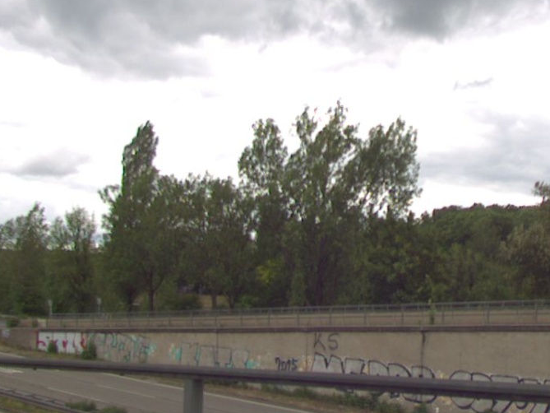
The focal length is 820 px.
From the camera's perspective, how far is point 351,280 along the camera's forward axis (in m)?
66.6

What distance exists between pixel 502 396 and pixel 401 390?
226 inches

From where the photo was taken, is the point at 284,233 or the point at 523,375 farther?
the point at 284,233

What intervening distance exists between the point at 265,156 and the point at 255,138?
6.63 ft

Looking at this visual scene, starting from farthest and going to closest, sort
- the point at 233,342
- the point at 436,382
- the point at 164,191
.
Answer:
1. the point at 164,191
2. the point at 233,342
3. the point at 436,382

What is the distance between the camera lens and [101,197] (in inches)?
2949

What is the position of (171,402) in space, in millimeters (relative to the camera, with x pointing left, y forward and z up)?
(5701, 44709, -10464)

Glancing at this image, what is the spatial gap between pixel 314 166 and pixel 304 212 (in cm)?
340

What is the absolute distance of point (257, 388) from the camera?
48475mm

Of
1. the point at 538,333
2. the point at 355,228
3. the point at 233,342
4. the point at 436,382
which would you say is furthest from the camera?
the point at 355,228

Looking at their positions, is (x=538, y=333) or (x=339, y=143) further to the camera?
(x=339, y=143)

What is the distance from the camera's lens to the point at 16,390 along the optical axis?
47.9m

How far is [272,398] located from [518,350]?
15.6 meters

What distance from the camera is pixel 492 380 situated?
37062mm

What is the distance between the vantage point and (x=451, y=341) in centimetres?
3891

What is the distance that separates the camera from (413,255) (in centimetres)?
5343

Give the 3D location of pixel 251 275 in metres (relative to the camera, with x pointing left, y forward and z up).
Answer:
(2.18, 76.55, -6.22)

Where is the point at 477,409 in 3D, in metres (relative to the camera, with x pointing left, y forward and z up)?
(-9.54, 37.47, -9.25)

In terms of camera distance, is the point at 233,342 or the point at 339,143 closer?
the point at 233,342

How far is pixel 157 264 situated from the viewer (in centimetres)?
6576

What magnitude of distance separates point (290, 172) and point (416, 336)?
3583 cm

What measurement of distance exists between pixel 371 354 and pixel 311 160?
29437 millimetres

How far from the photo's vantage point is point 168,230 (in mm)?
69240
